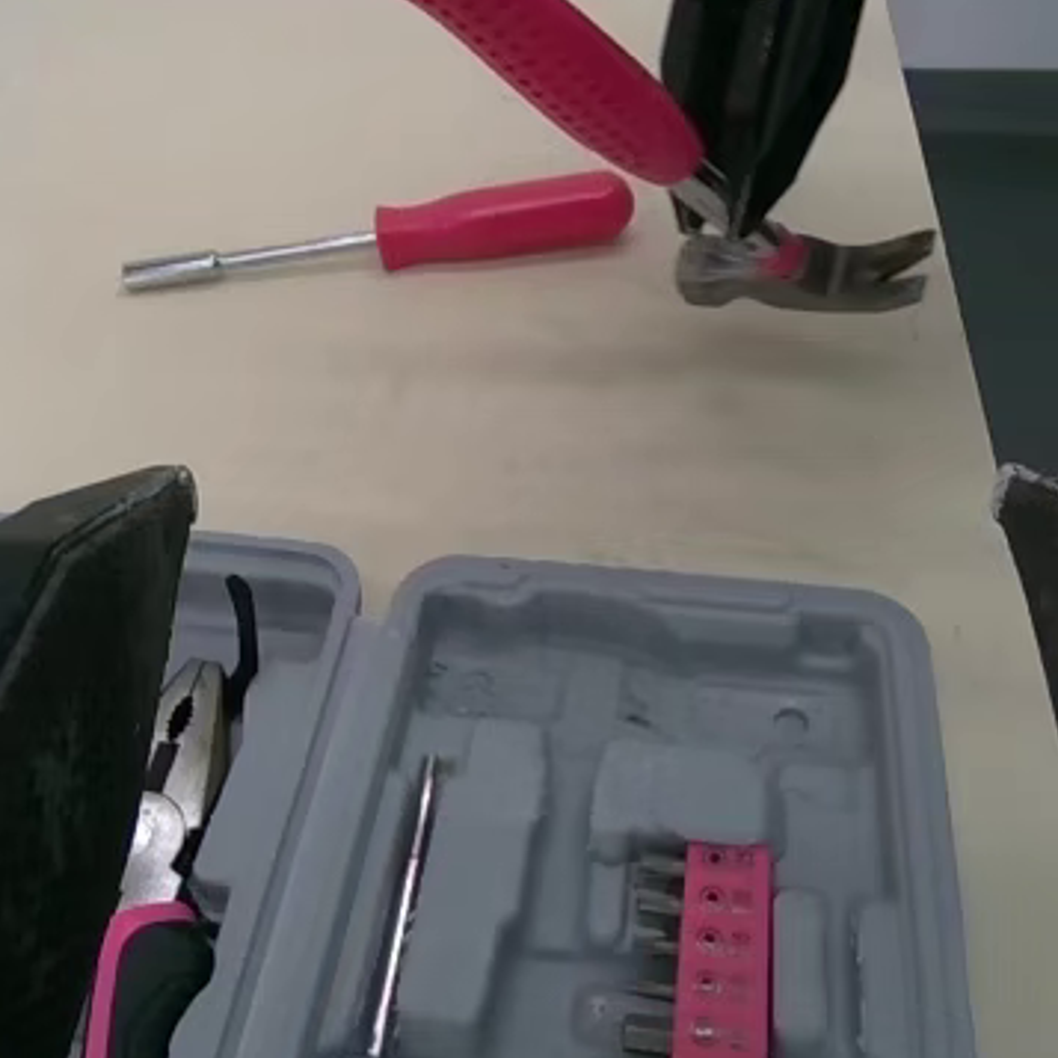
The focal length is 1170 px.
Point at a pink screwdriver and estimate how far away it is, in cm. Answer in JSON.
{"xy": [564, 211], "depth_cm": 37.6}
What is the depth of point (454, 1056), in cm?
20.1
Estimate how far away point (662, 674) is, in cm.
25.7
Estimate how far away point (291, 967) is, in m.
0.209
